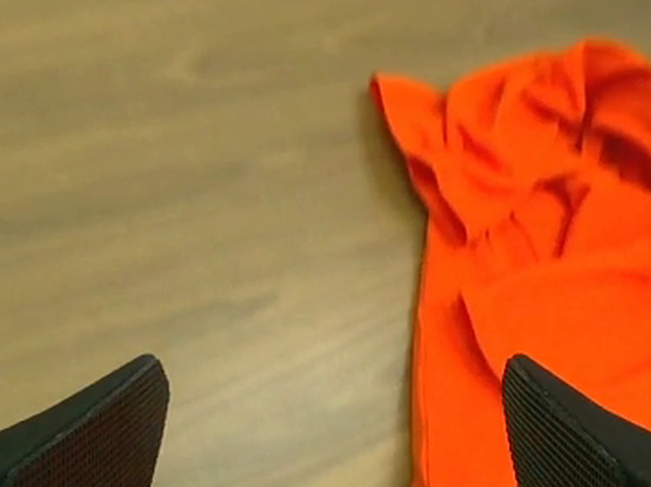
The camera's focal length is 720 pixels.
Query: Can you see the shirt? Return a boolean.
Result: True
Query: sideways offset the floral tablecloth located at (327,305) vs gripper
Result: No floral tablecloth in this image.
